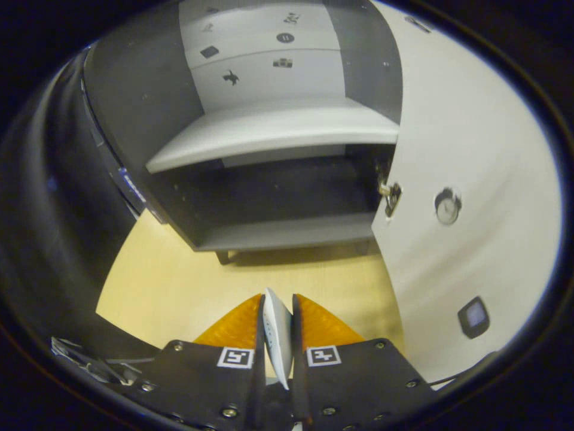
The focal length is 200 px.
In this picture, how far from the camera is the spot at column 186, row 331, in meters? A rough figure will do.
Approximately 0.33 m
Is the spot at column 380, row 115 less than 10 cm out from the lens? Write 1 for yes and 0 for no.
0
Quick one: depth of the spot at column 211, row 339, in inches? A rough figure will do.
Approximately 3 in
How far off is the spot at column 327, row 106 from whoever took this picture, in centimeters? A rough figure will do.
Approximately 30 cm
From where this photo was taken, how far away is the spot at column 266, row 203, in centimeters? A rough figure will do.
Approximately 42 cm
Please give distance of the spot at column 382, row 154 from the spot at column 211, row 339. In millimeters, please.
Approximately 335 mm
